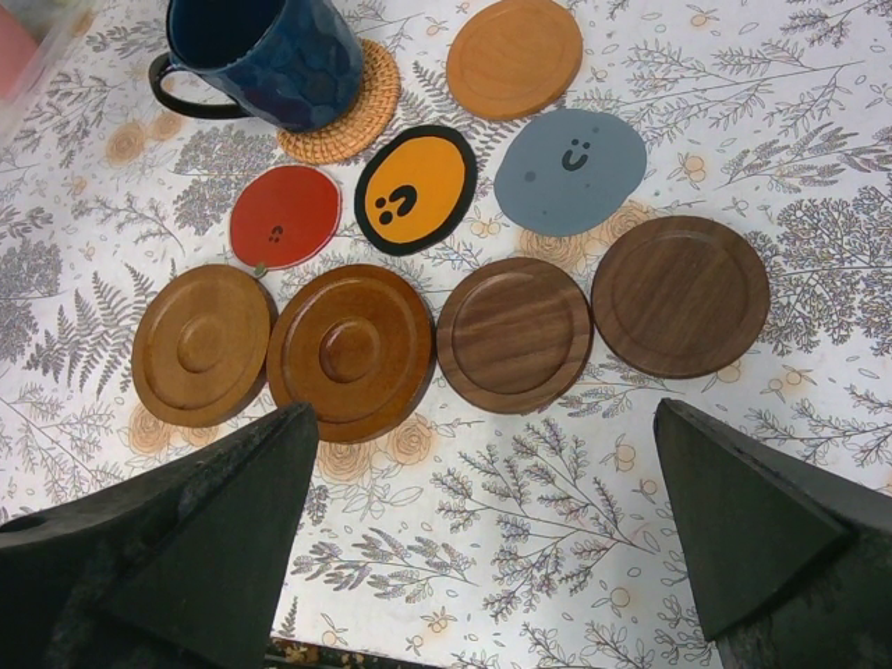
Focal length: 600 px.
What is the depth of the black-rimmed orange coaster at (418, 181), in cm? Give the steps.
True size ≈ 8.7 cm
Edges: (365, 235), (468, 146)
Apparent size = √((468 − 365)² + (235 − 146)²) = 136 px
Distance from the camera = focal length × true size ÷ apparent size = 600 × 8.7 ÷ 136 = 38.4 cm
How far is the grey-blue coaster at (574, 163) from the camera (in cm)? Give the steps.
True size ≈ 8.6 cm
Edges: (520, 224), (616, 117)
Apparent size = √((616 − 520)² + (224 − 117)²) = 144 px
Distance from the camera = focal length × true size ÷ apparent size = 600 × 8.6 ÷ 144 = 35.8 cm
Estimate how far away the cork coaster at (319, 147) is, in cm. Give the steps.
True size ≈ 9.5 cm
Edges: (302, 162), (395, 61)
Apparent size = √((395 − 302)² + (162 − 61)²) = 137 px
Distance from the camera = focal length × true size ÷ apparent size = 600 × 9.5 ÷ 137 = 41.6 cm
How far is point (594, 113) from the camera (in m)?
0.364
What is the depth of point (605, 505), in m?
0.305
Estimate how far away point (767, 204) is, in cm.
32.1
